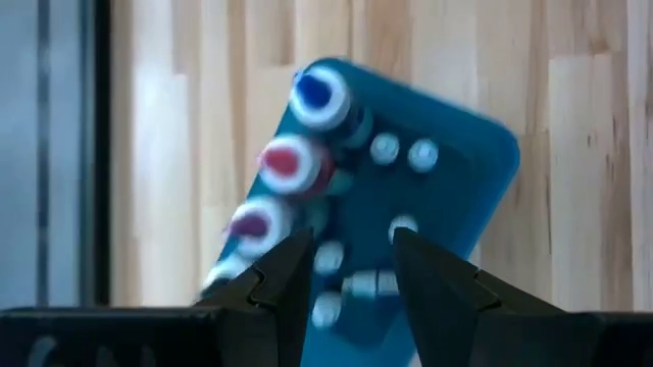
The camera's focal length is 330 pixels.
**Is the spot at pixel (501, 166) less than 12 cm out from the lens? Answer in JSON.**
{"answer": false}

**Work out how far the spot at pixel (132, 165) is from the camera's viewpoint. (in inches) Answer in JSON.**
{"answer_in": 12}

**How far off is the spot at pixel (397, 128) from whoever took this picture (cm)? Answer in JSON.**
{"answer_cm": 20}

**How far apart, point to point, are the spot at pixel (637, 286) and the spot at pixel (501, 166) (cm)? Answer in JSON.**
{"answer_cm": 13}

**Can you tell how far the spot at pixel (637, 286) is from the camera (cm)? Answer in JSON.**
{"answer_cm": 20}

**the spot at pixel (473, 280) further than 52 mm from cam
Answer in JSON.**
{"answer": true}

